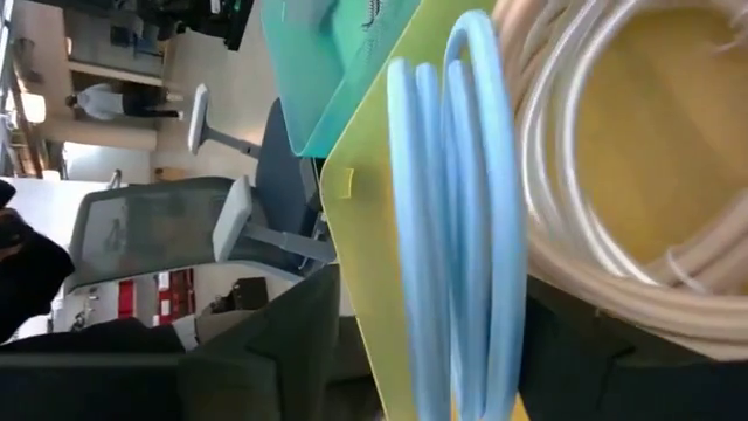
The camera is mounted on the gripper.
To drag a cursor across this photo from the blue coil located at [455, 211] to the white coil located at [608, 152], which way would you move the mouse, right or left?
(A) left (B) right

B

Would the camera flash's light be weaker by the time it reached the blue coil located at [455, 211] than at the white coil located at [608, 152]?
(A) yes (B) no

B

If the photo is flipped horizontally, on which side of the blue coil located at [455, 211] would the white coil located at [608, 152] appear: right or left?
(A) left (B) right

A

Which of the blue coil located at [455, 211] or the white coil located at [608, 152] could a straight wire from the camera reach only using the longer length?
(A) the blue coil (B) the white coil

B

